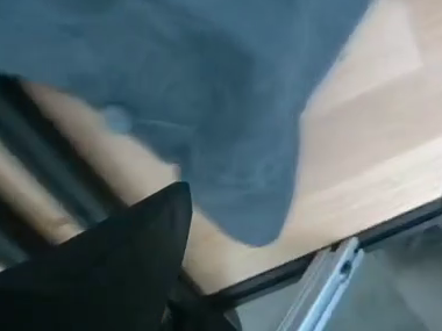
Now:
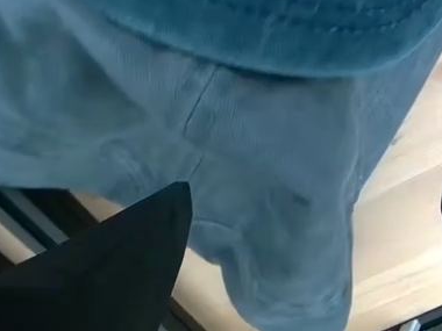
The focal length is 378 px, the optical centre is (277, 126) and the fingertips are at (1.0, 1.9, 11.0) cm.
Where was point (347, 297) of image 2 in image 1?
[288, 180]
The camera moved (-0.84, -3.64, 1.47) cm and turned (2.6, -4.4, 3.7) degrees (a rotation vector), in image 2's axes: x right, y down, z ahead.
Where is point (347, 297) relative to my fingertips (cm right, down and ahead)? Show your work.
Match in image 1: (288, 180)
Lens distortion: small
With the camera's turn undone = (288, 180) rotated by (-2.6, 4.4, -3.7) degrees = (321, 196)
Disparity in y = 196 - 297 = -101 px
Pixels from centre = 196 - 126 = 70 px
Depth = (focal length × move down - pixels from centre × move ahead) / disparity = (378 × (-3.64) - 70 × 1.47) / (-101) = (-1375.92 - 102.9) / (-101) = -1478.82 / (-101) = 14.6 cm
Right of the camera = (x - centre x) × depth / focal length = (347 - 277) × 14.6 / 378 = 2.7 cm
Down from the camera = (y - centre y) × depth / focal length = (297 - 126) × 14.6 / 378 = 6.6 cm
Offset = (right, down, depth) - fingertips = (2.7, 6.6, 14.6) - (1.0, 1.9, 11.0) = (1.7, 4.7, 3.6) cm
Between the fingers? no
